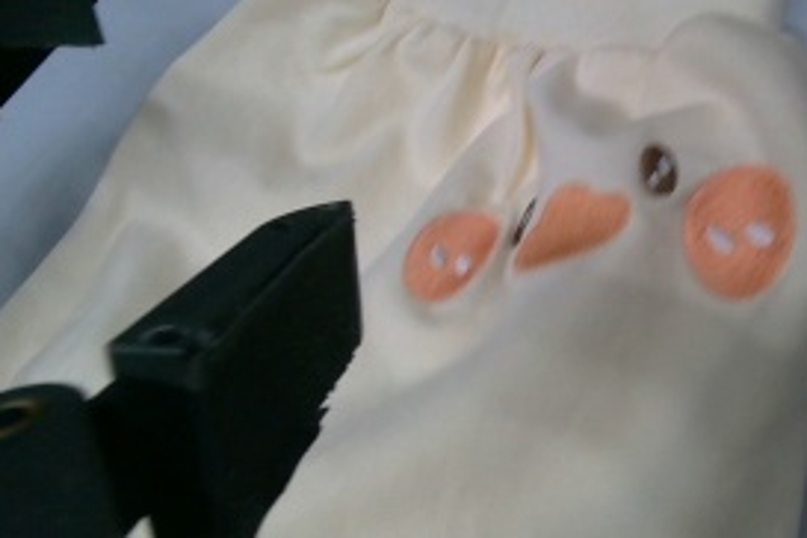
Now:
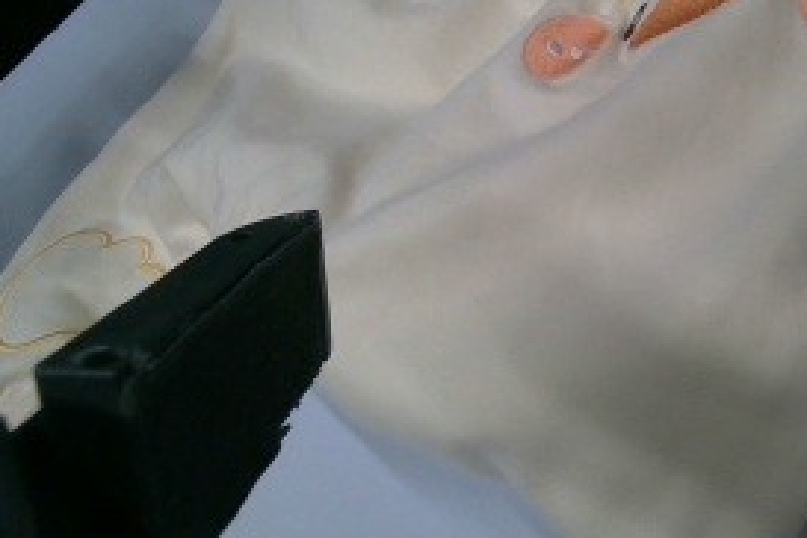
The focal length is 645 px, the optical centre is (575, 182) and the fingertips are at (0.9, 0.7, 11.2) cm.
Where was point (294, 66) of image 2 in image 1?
[187, 237]
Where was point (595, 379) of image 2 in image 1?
out of view
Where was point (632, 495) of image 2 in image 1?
out of view
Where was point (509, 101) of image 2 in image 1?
[389, 335]
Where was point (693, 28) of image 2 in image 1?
[572, 269]
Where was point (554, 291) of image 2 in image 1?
out of view
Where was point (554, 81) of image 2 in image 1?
[436, 307]
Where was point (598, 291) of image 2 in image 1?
out of view
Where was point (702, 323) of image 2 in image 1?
out of view
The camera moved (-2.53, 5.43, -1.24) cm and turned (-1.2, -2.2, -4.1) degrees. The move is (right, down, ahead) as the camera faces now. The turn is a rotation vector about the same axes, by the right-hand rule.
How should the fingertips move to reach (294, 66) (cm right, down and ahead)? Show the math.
Match in image 1: (187, 237)
Lens distortion: small
Corrected for the turn = (187, 237) rotated by (1.2, 2.2, 4.1) degrees = (218, 196)
Disparity in y = 196 - 66 = 130 px
Pixels from centre = 196 - 182 = 14 px
Depth = (focal length * move down - pixels from centre * move ahead) / disparity = (645 * 5.43 - 14 * (-1.24)) / 130 = (3502.35 - (-17.36)) / 130 = 3519.71 / 130 = 27.1 cm
Right of the camera = (x - centre x) * depth / focal length = (294 - 575) * 27.1 / 645 = -11.8 cm
Down from the camera = (y - centre y) * depth / focal length = (66 - 182) * 27.1 / 645 = -4.9 cm
Offset = (right, down, depth) - fingertips = (-11.8, -4.9, 27.1) - (0.9, 0.7, 11.2) = (-12.7, -5.6, 15.9) cm
Between the fingers? no
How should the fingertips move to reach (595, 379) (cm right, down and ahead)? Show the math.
Match in image 1: out of view, so can't triangulate
Depth by eye ~ 12.7 cm
Right of the camera = (x - centre x) * depth / focal length = (595 - 575) * 12.7 / 645 = 0.4 cm
Down from the camera = (y - centre y) * depth / focal length = (379 - 182) * 12.7 / 645 = 3.9 cm
Offset = (right, down, depth) - fingertips = (0.4, 3.9, 12.7) - (0.9, 0.7, 11.2) = (-0.5, 3.2, 1.5) cm
Between the fingers? no
